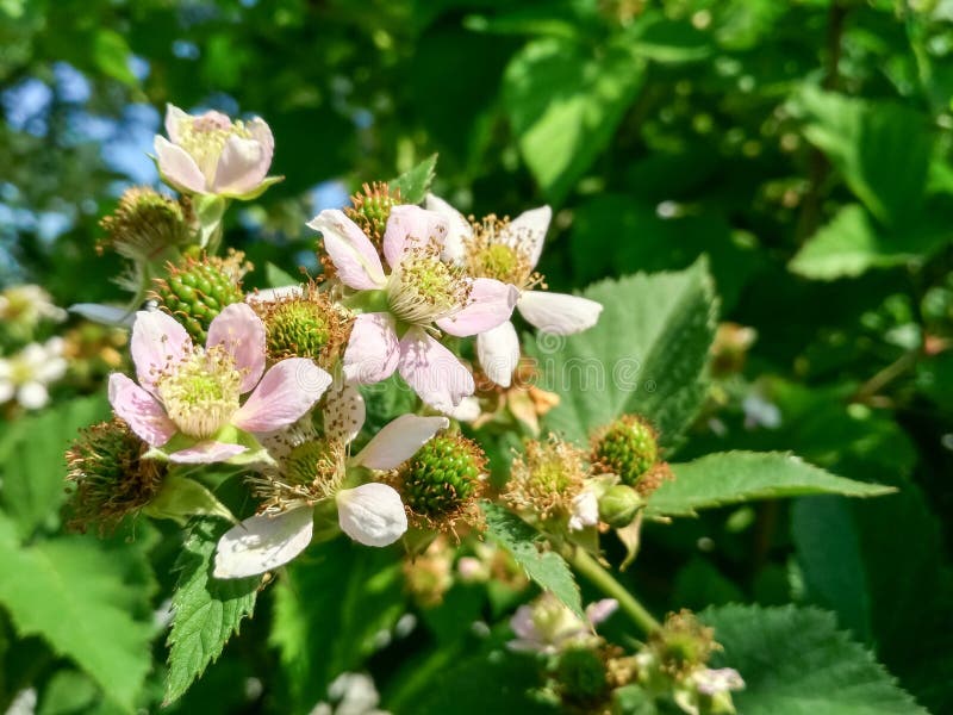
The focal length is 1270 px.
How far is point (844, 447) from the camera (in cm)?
22.0
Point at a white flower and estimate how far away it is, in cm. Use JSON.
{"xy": [354, 504], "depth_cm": 14.4}
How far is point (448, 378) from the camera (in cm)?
14.6
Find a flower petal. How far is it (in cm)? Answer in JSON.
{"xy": [282, 396], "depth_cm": 14.4}
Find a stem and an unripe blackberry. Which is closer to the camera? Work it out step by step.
Stem: at (612, 589), depth ≈ 16.7 cm
Unripe blackberry: at (110, 476), depth ≈ 14.6 cm
Compare the depths: 14.6 < 16.7
Closer: unripe blackberry
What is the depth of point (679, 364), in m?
0.183
